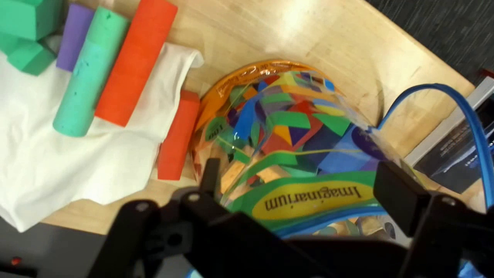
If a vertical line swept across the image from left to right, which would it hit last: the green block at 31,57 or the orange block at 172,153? the orange block
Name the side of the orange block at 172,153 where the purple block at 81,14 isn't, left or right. right
